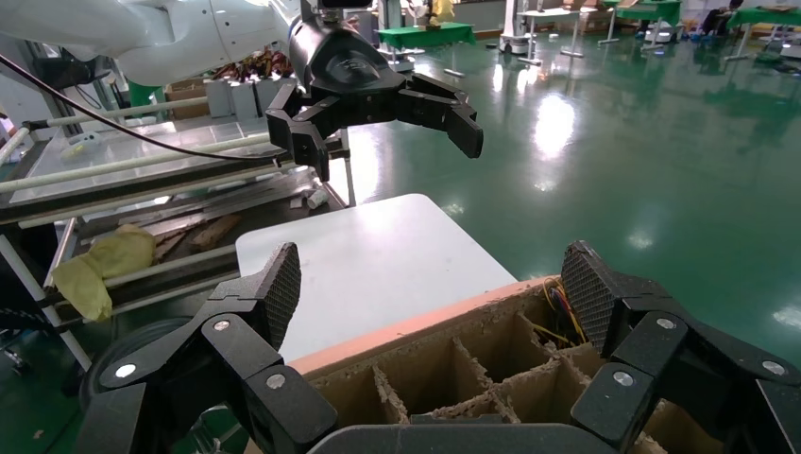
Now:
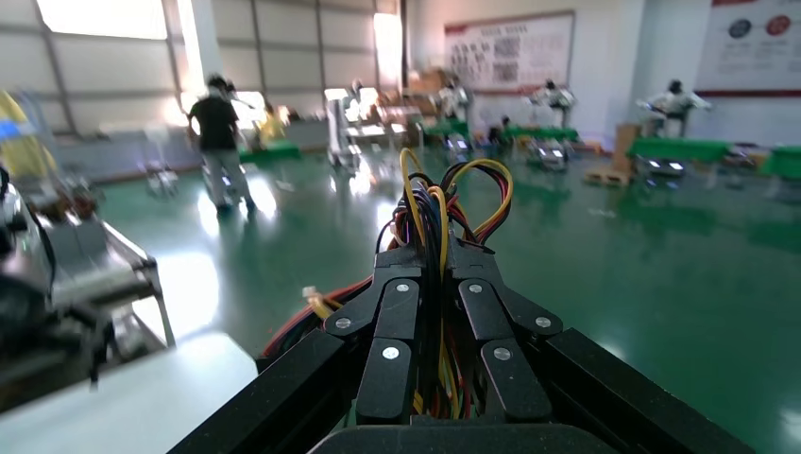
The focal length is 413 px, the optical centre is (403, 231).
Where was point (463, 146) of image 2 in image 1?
[665, 34]
